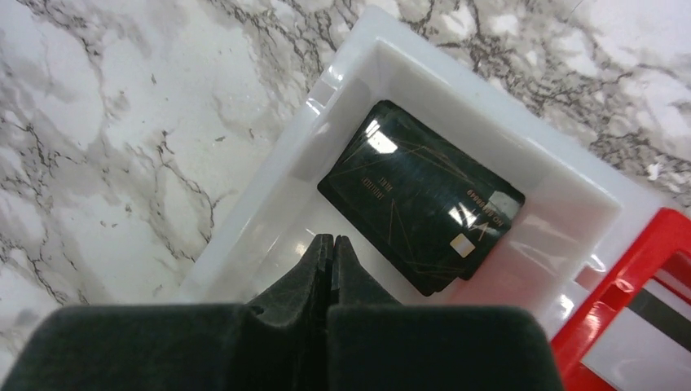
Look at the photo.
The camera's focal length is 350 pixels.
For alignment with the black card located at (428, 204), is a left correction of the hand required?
Nope
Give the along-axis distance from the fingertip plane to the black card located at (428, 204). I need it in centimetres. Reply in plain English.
Along the gripper's pointing direction, the black card located at (428, 204) lies ahead of the fingertips by 3.6 centimeters.
